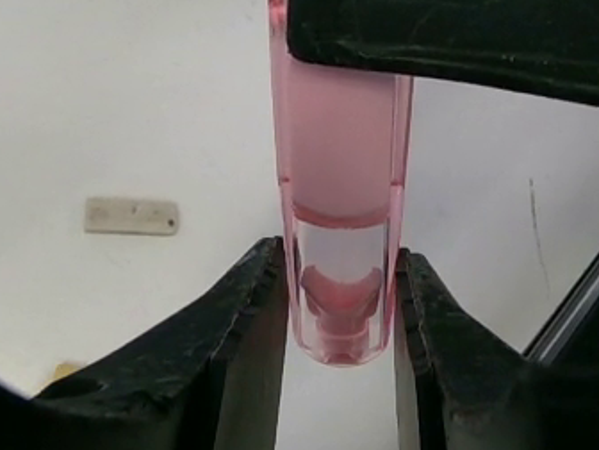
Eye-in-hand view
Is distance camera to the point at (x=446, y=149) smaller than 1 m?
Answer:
yes
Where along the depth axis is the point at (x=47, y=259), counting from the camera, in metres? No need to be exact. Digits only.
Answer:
0.44
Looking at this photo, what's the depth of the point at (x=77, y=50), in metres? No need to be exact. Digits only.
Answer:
0.48
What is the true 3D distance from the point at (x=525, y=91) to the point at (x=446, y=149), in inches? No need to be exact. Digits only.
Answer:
17
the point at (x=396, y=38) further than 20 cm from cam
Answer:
no
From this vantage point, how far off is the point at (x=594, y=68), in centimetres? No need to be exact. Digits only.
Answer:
11
